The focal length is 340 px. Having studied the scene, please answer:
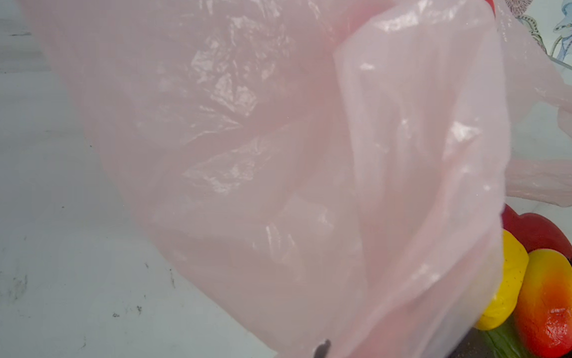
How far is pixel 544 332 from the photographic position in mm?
236

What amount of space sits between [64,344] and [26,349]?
0.060 ft

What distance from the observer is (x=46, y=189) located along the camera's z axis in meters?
0.261

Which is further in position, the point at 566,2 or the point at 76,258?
the point at 566,2

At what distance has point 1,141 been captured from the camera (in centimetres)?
26.6

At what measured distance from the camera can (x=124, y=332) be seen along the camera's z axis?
240 millimetres

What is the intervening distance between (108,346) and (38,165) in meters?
0.128

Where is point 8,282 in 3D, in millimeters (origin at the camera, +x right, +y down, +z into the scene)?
(-168, 59, 236)

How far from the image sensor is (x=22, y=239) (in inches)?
9.70

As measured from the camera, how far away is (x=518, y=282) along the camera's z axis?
9.12 inches

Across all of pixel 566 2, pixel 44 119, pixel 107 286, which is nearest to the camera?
pixel 107 286

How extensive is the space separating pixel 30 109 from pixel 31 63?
0.039m

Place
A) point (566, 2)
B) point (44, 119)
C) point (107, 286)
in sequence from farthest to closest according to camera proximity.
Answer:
1. point (566, 2)
2. point (44, 119)
3. point (107, 286)

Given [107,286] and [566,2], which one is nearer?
[107,286]

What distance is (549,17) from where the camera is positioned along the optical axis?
547 mm

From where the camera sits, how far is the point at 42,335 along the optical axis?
0.754ft

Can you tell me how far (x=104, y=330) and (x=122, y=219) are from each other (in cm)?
7.0

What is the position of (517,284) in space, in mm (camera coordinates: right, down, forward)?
(174, 74, 231)

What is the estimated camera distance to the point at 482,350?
0.794ft

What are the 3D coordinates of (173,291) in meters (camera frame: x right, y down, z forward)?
(-0.078, 0.074, 0.256)

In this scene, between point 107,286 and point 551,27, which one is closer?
point 107,286

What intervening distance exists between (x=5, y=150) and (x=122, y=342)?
0.149 meters

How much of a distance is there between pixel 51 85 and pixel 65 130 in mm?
39
